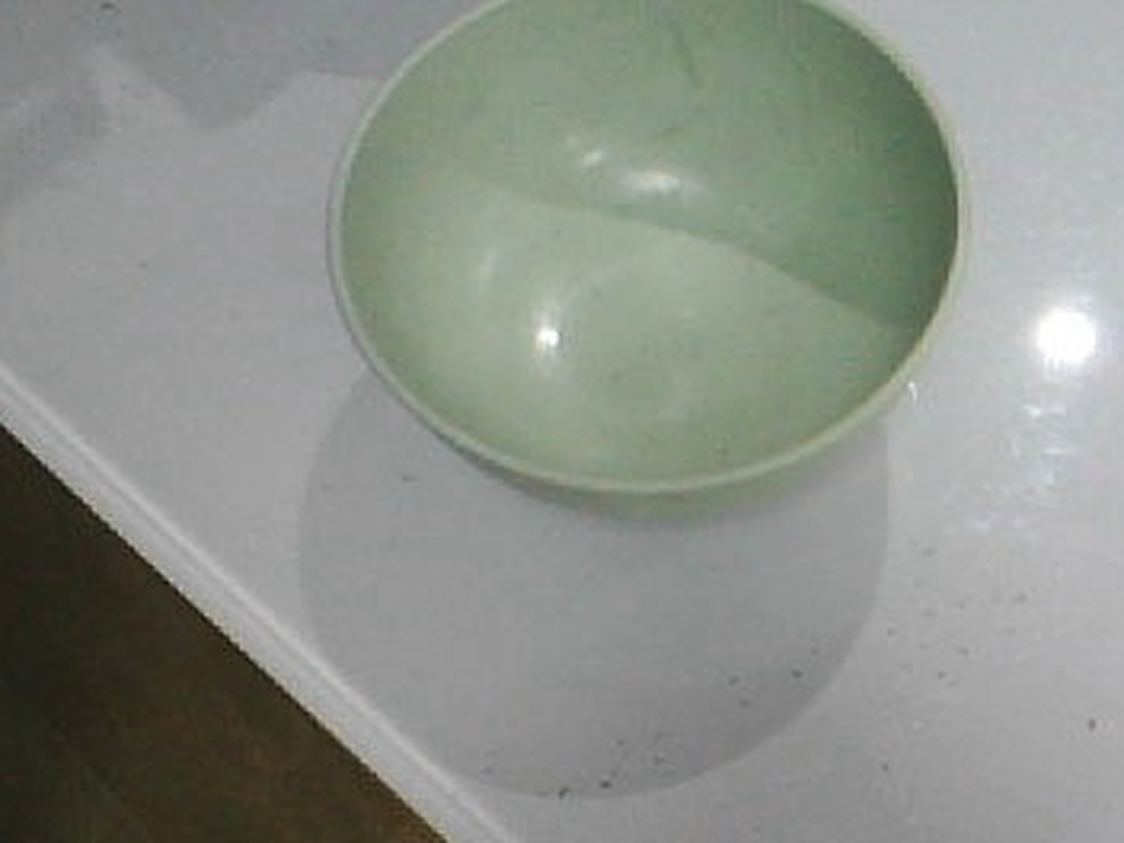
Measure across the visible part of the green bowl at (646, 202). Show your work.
Actual span ≈ 12.9 cm
Edge pixels: (333, 229), (956, 229)
Apparent span = 956 − 333 = 623 px
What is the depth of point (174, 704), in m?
1.149
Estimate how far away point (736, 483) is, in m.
0.302
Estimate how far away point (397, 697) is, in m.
0.350
